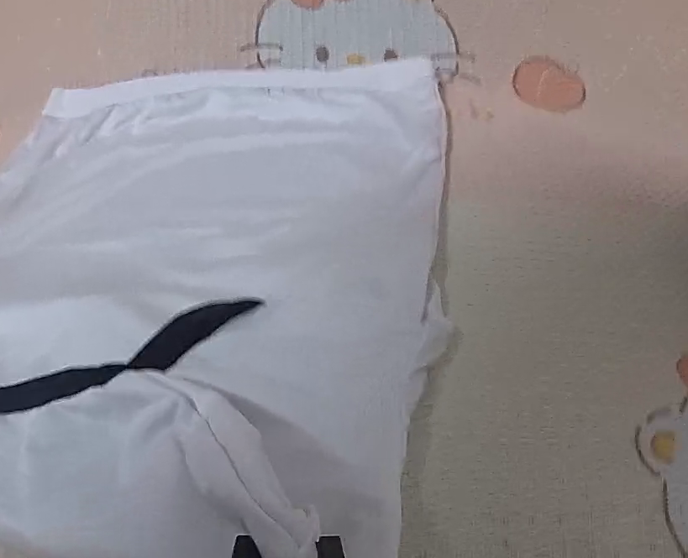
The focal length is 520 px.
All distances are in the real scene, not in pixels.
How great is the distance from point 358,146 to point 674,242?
8.56 inches

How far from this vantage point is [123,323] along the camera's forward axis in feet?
0.758

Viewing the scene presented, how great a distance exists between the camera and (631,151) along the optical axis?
14.20 inches

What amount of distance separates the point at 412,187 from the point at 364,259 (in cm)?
7.7

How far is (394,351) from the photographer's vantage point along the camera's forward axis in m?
0.207

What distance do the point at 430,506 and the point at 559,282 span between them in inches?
5.48

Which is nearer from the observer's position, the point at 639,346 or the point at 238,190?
the point at 639,346

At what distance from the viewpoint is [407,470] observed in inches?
6.69

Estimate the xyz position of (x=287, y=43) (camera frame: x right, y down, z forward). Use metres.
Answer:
(-0.046, -0.228, 0.451)

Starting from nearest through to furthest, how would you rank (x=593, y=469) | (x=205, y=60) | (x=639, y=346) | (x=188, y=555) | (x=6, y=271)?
1. (x=188, y=555)
2. (x=593, y=469)
3. (x=639, y=346)
4. (x=6, y=271)
5. (x=205, y=60)

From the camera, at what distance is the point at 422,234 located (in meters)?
0.270

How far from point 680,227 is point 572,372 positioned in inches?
6.55

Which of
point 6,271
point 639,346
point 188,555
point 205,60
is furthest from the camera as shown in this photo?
point 205,60

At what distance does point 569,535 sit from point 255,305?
16.2 centimetres

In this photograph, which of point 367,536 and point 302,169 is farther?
point 302,169

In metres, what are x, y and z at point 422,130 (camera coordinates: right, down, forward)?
(0.057, -0.110, 0.361)

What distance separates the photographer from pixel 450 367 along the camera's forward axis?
20.6 cm

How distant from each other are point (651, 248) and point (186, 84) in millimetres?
399

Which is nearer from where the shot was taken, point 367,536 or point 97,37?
point 367,536

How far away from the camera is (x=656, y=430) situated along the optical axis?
0.571 ft

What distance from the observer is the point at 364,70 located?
0.439 m

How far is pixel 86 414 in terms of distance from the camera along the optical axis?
17.0 centimetres

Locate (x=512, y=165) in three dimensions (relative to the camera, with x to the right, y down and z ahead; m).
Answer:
(0.115, -0.082, 0.337)
